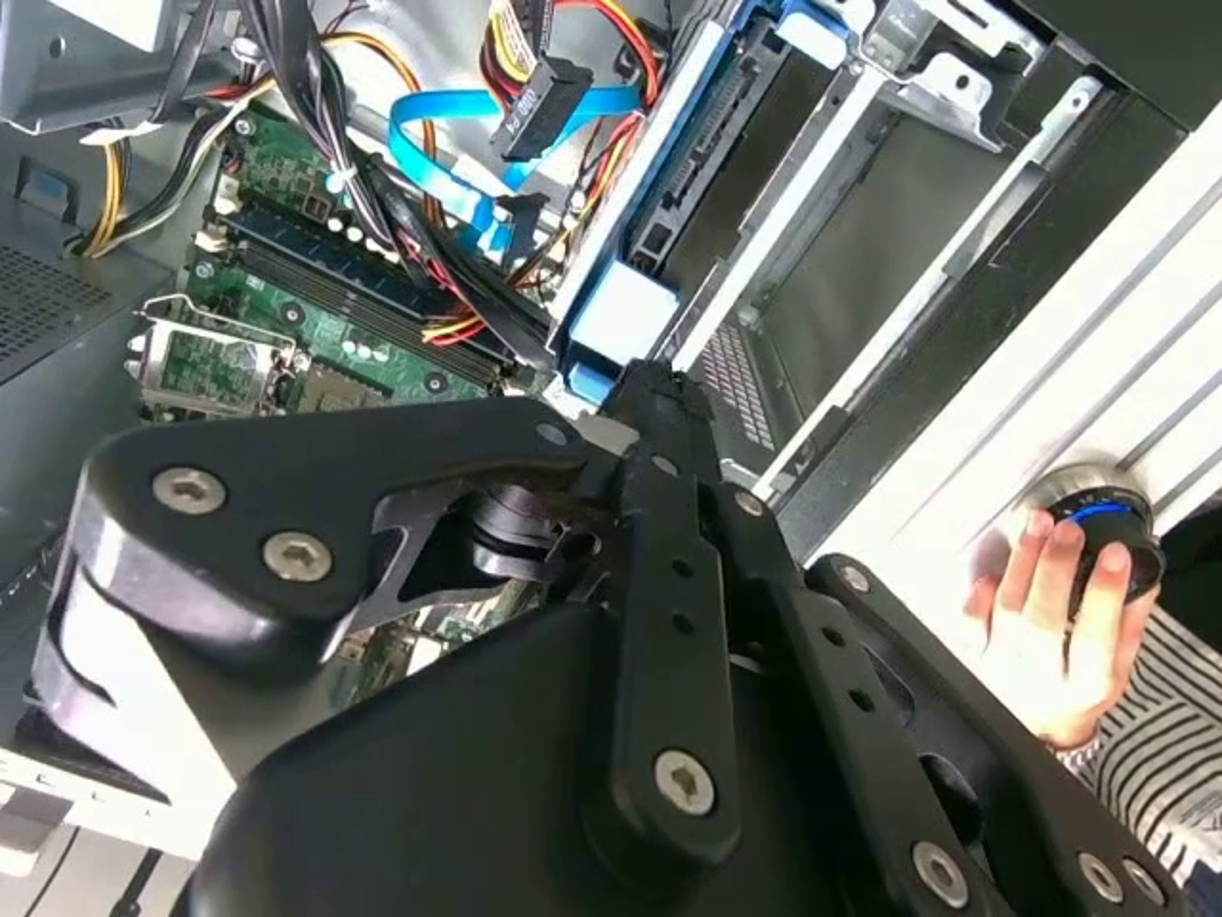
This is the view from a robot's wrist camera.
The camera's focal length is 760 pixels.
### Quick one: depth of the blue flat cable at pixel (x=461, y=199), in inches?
Approximately 7.1 inches.

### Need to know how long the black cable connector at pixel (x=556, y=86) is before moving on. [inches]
I make the black cable connector at pixel (x=556, y=86) about 1.0 inches.

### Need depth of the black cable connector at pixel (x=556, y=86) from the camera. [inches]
Maybe 6.3 inches.

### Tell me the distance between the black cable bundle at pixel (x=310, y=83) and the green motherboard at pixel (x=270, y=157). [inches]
approx 3.7 inches

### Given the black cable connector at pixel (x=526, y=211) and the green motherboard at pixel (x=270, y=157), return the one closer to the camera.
The black cable connector.

